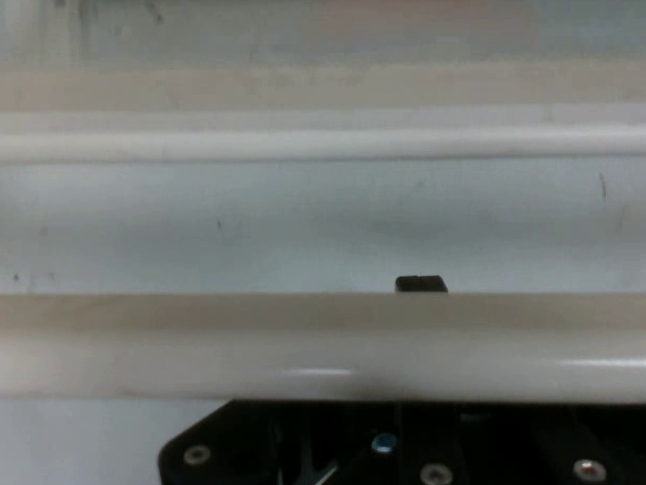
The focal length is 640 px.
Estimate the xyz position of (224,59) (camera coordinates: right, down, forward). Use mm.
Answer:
(-47, -87, 305)

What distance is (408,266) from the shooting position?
26.1 cm

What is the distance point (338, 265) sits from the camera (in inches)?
10.33

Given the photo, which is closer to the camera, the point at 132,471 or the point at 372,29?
the point at 132,471

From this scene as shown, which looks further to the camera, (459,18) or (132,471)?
(459,18)

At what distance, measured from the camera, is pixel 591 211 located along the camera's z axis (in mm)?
262

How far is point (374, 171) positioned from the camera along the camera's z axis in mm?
273

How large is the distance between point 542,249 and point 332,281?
0.281ft

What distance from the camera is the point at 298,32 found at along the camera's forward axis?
12.18 inches

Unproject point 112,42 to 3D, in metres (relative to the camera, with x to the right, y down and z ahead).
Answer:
(-0.102, -0.097, 0.313)

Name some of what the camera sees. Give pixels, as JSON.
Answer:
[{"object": "pale handle bar", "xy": [319, 346]}]

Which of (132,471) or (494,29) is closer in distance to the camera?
(132,471)

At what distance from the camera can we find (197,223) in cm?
26.9

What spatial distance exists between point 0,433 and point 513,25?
11.01 inches

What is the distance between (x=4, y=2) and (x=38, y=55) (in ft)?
0.134

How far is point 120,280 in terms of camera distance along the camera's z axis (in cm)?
26.7

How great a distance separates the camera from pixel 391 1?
31.3cm

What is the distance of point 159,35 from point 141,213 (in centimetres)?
9.8
